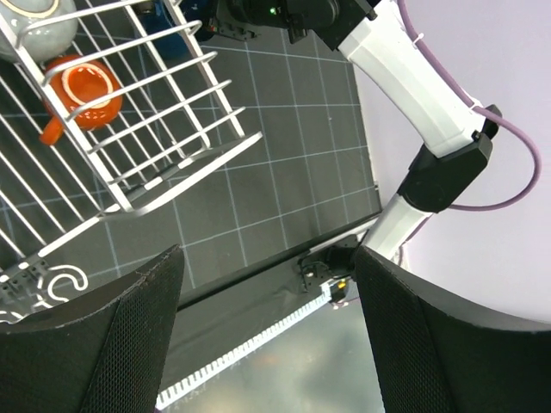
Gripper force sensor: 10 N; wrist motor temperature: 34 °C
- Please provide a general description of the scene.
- A white wire rack holding cups, including an orange-red one and a grey one, stands on a dark tiled surface. A white and black robot arm with a purple cable extends along the right side. Two black gripper fingers are visible at the bottom of the view.
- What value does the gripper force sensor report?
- The gripper force sensor reports 10 N.
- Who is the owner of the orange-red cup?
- The photo does not show who owns the cup, so I cannot tell.
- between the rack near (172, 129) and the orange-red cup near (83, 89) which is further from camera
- the rack
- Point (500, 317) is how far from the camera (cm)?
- 7 cm
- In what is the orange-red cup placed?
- In the white wire rack.
